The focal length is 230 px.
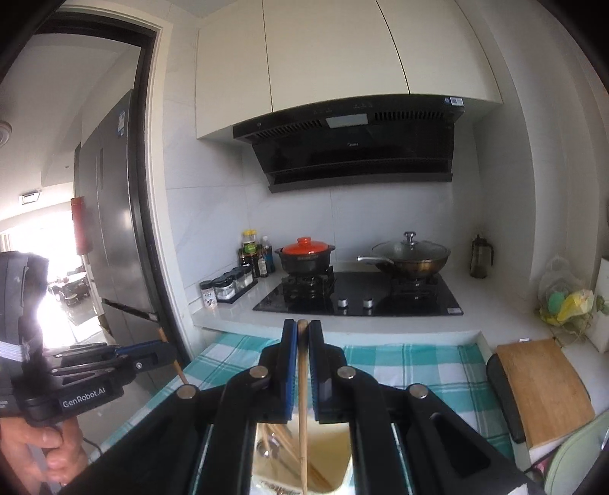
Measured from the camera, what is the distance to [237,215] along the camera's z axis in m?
1.194

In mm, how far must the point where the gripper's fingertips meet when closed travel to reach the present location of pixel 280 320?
663

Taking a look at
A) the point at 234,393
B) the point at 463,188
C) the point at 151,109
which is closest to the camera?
the point at 234,393

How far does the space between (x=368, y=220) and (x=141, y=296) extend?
1.148 meters

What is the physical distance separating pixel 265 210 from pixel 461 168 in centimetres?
106.8

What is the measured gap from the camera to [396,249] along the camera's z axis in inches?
31.54

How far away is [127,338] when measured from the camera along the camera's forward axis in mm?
1123

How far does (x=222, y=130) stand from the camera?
831 mm

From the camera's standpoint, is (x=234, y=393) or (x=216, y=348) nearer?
(x=234, y=393)

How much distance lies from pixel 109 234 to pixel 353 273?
1263 mm

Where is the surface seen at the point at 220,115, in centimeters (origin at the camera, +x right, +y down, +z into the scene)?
(-33.5, -61.9, 79.2)

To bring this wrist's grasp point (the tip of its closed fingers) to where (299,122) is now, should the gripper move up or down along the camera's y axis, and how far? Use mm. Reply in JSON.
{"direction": "up", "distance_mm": 554}

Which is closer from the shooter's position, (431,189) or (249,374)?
(249,374)

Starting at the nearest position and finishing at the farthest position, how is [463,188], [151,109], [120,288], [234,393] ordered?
[234,393]
[151,109]
[463,188]
[120,288]

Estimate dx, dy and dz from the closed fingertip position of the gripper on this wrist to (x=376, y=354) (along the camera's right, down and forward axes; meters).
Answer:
(0.212, 0.221, 0.475)

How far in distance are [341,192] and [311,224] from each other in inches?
9.10

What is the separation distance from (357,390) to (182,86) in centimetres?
117.4

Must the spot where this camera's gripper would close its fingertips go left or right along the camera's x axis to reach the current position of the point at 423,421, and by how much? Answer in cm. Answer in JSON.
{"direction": "right", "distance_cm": 3.5}

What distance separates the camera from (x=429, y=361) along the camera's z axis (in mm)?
528

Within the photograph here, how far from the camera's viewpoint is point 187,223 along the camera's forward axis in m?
0.859

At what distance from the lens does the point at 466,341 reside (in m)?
0.534

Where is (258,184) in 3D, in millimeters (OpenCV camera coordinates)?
(-237, -440, 1238)

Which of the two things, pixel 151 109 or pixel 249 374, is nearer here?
pixel 249 374

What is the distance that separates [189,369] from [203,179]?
0.775 m

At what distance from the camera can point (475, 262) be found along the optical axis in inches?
34.28

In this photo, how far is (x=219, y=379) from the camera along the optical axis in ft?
1.879

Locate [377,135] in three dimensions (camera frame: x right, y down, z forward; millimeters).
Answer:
(312, -522, 814)
